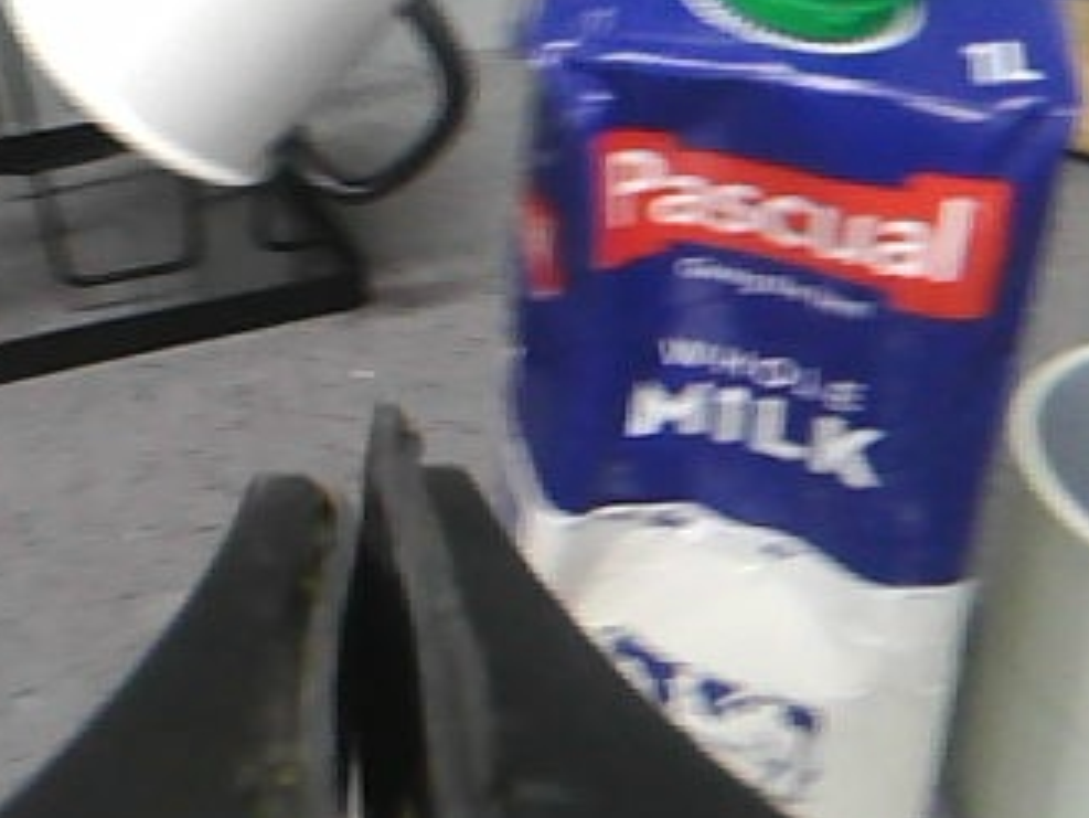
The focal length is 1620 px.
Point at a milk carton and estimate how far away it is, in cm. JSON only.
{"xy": [805, 84], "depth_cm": 21.3}
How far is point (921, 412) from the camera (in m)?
0.230
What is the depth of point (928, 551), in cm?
24.3
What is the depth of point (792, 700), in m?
0.265
